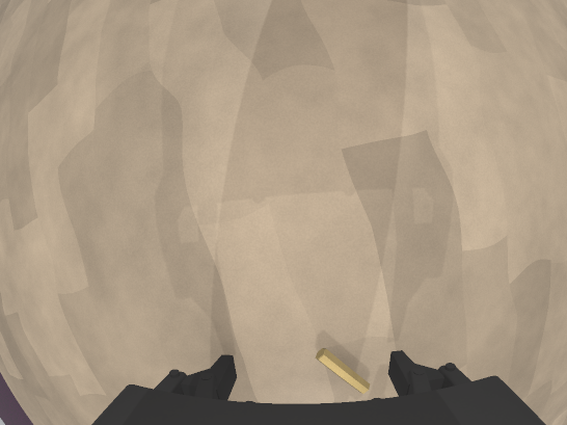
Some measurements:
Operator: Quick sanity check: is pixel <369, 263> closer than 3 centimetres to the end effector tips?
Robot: no
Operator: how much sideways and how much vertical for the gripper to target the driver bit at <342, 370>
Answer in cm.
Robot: 1.4 right / 0.3 down
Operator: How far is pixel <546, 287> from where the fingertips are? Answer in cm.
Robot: 16.1
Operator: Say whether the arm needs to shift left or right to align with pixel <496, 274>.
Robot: right
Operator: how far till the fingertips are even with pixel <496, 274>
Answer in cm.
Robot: 0.9
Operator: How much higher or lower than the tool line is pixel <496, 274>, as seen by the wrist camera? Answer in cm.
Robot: 4.1 up
